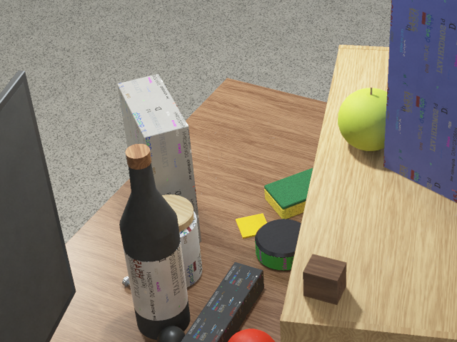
Question: the depth at the tile at 250,224?
Answer: ~4.9 feet

Question: From where the camera is, is the bottle at 153,251 the more distant one compared to the block at 324,278?
Answer: yes

Question: Quick one: depth of the point at 408,327?
Answer: ~2.9 feet

